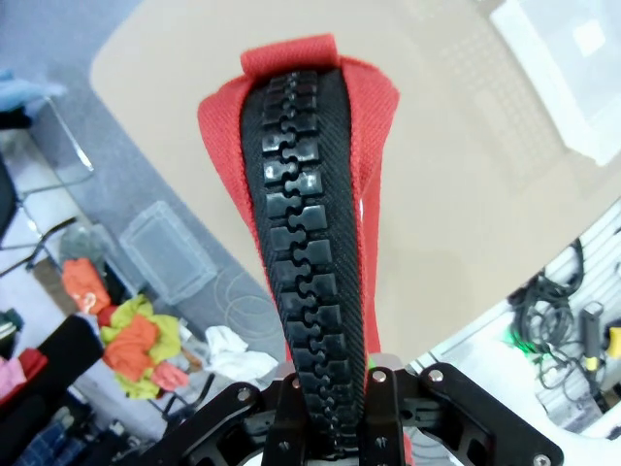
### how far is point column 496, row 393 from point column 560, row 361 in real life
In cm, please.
17.1 cm

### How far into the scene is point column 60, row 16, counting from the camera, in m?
1.079 m

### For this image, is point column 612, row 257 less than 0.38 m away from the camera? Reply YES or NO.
NO

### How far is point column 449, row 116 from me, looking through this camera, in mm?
361 mm

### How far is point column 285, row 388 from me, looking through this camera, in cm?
10.4 cm

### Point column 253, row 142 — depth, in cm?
8.3 cm

